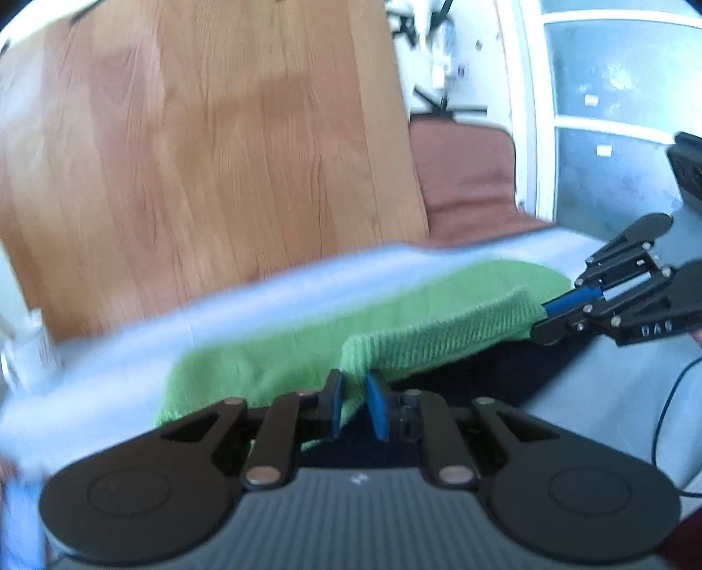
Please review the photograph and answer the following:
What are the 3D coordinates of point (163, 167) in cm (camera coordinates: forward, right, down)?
(37.2, -27.7, -18.7)

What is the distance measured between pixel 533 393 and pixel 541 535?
0.717ft

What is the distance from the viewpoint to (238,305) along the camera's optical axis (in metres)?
0.439

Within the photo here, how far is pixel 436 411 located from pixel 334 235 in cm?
47.0

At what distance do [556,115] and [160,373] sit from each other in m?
0.870

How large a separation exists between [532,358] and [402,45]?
574mm

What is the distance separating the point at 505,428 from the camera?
0.073 metres

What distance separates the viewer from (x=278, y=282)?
497 mm

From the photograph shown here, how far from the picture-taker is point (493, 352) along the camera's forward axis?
268mm

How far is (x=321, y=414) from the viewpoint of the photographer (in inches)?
3.77

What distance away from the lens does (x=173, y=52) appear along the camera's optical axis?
0.301 meters

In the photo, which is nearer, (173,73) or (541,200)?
(173,73)

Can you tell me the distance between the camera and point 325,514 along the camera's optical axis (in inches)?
1.86

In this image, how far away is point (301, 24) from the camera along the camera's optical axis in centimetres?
37.1

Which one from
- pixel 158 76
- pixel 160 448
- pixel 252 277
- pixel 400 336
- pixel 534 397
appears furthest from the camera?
pixel 252 277

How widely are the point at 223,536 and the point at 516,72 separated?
862 millimetres

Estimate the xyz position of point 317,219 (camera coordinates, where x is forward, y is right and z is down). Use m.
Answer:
(0.510, -0.067, -0.128)

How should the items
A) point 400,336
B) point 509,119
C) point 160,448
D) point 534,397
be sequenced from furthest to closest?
point 509,119 > point 534,397 > point 400,336 > point 160,448

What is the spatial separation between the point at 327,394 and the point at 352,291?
13.20 inches

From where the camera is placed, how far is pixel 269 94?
1.317ft

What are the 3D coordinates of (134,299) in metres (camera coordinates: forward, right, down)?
(0.413, -0.344, -0.001)

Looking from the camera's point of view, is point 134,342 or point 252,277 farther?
point 252,277

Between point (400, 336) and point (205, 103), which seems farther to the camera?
point (205, 103)
